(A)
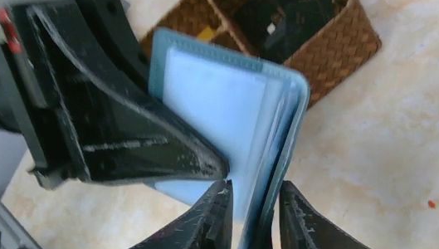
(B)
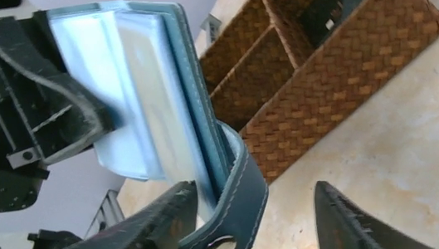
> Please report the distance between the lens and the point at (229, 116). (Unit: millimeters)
439
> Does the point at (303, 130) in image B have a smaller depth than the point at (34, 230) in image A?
yes
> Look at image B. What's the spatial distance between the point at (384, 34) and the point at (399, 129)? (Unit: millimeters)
77
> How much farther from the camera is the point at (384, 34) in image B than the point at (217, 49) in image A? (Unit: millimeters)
96
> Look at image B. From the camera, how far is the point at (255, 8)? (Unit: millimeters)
453
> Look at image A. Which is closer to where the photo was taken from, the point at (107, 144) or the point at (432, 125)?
point at (107, 144)
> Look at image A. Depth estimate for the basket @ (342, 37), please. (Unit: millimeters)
313
